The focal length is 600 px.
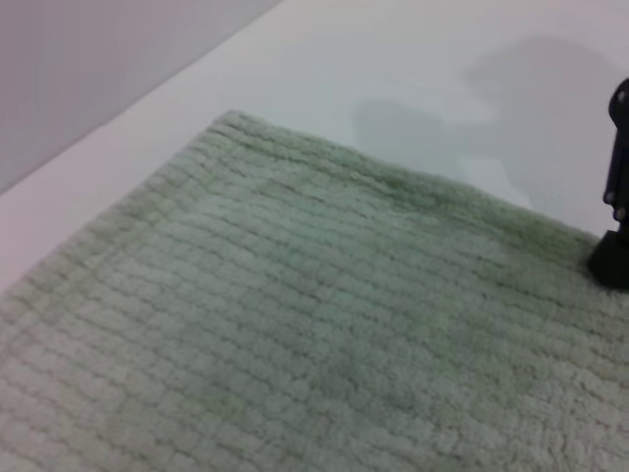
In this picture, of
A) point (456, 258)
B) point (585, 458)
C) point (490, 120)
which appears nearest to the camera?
point (585, 458)

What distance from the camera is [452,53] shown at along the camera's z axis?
39.8 cm

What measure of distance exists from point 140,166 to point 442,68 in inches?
7.86

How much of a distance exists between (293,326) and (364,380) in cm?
3.6

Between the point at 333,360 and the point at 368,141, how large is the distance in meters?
0.15

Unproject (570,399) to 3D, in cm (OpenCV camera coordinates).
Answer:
(9.4, 5.8, 21.7)

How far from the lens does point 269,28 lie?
433 mm

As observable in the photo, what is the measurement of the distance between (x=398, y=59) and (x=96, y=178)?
0.676 ft

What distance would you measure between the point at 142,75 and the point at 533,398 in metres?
0.28

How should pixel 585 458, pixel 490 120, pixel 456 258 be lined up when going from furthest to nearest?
1. pixel 490 120
2. pixel 456 258
3. pixel 585 458

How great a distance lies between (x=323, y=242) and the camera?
27.4cm

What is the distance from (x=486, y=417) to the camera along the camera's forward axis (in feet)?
0.70

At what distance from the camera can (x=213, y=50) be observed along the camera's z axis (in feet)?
1.36

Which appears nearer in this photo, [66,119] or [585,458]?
[585,458]

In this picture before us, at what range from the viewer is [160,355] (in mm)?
235

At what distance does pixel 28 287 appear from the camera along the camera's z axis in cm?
25.5

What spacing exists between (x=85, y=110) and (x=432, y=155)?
196 mm

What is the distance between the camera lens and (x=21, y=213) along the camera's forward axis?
30.3 cm

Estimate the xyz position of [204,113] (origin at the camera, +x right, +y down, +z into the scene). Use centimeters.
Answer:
(-6.2, -7.5, 36.0)

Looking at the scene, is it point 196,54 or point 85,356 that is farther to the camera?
point 196,54

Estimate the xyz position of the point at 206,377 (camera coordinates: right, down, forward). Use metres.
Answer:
(-0.038, 0.053, 0.227)

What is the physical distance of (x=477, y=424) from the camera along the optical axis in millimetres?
212
